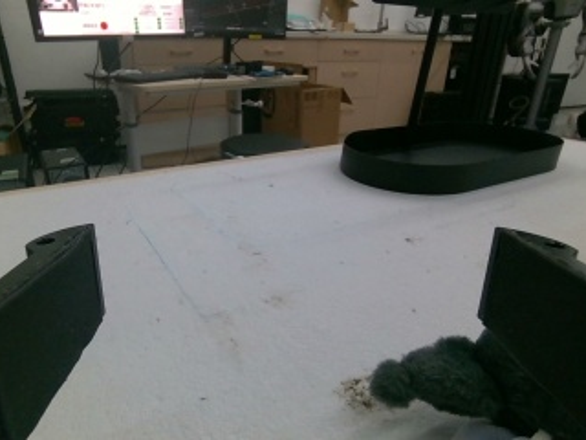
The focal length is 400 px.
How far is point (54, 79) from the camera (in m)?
2.749
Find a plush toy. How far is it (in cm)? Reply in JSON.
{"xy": [460, 373], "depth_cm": 13.7}
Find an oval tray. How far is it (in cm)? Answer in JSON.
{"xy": [444, 151], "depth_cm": 53.6}
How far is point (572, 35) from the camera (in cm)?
327.7
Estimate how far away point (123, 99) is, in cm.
177.6
